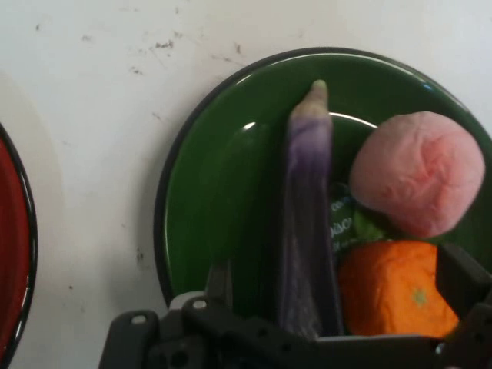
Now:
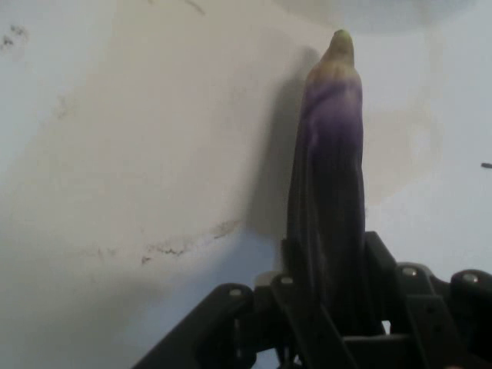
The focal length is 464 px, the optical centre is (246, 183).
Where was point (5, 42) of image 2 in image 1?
out of view
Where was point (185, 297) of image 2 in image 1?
out of view
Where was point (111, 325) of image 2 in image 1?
out of view
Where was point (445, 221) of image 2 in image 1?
out of view
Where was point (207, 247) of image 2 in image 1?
out of view
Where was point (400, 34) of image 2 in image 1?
out of view
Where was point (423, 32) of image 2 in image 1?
out of view
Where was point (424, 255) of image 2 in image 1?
out of view
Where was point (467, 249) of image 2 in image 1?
out of view
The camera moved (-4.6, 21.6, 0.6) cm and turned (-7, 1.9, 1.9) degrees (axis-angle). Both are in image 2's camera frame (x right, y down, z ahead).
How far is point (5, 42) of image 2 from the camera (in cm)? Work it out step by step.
Match in image 1: out of view, so can't triangulate
Estimated depth ≈ 22.3 cm
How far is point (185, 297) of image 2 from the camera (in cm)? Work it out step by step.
Match in image 1: out of view, so can't triangulate
Estimated depth ≈ 22.6 cm
